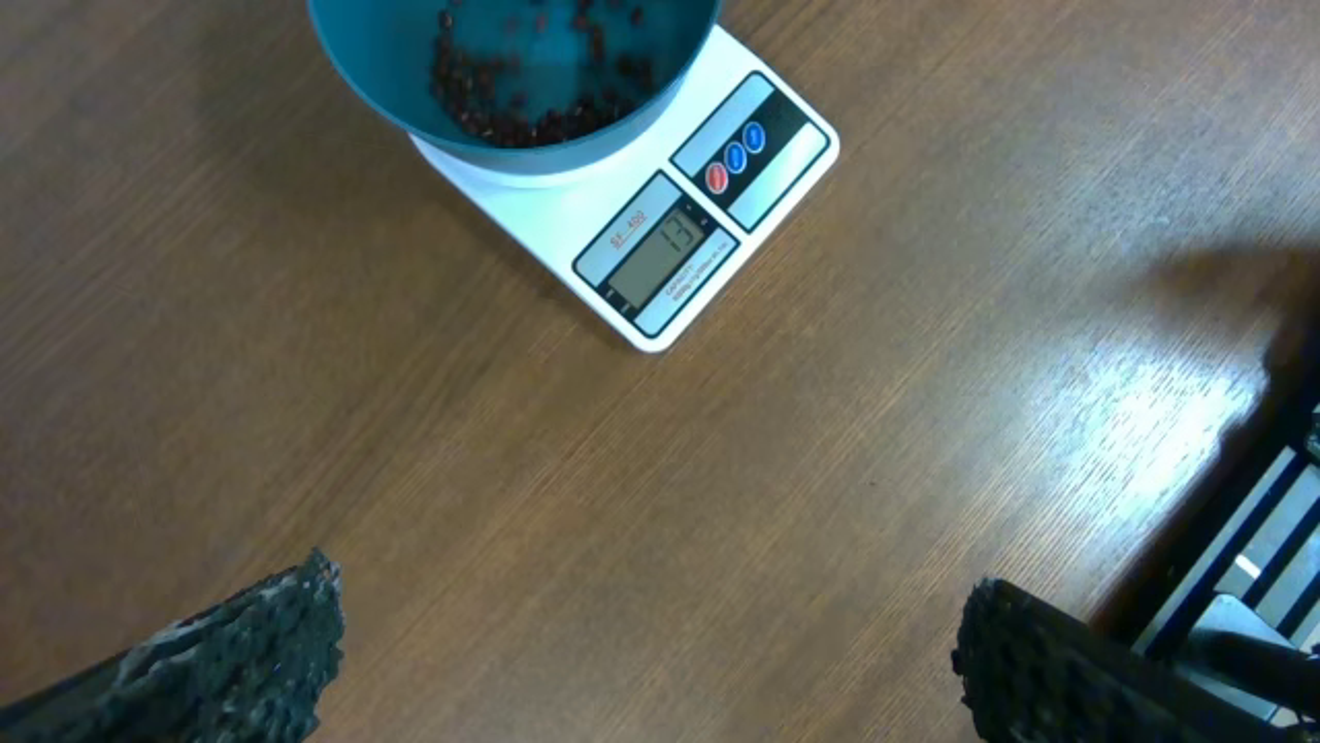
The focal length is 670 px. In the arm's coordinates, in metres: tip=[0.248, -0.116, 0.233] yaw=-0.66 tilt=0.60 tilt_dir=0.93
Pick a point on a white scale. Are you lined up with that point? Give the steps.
White scale: at (644, 225)
Going straight down, the gripper lands at: (666, 511)
Offset right in the image ~ -0.012 m
Offset up in the image ~ 0.140 m
Image right, in the arm's axes = (cos(yaw), sin(yaw)) = (cos(-0.66), sin(-0.66)) = (0.790, -0.613)
Image up, in the arm's axes = (-sin(yaw), cos(yaw)) = (0.613, 0.790)
Move = offset right * image right + offset up * image up = -0.012 * (0.790, -0.613) + 0.140 * (0.613, 0.790) = (0.076, 0.118) m
Goal = tip + move = (0.248, -0.116) + (0.076, 0.118) = (0.324, 0.002) m
Length of the move = sqrt(0.076**2 + 0.118**2) = 0.140 m
Lined up (within 0.02 m)? 0.140 >= 0.02, so no
